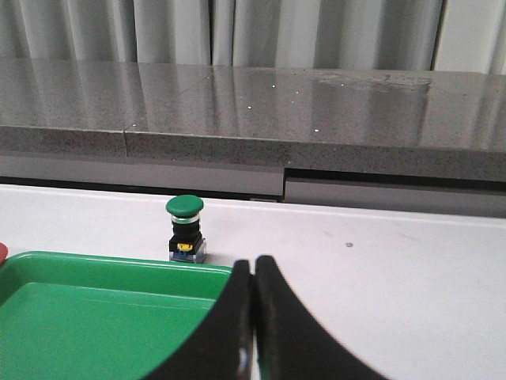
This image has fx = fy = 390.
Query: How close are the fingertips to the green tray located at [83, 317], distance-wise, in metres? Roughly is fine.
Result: 0.30 m
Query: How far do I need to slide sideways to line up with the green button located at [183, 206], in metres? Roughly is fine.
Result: left by 0.07 m
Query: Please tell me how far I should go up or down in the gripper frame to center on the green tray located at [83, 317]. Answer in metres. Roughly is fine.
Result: down by 0.17 m
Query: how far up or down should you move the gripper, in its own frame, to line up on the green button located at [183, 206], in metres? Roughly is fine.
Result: down by 0.09 m
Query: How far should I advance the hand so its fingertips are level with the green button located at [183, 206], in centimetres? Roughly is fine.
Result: 26 cm
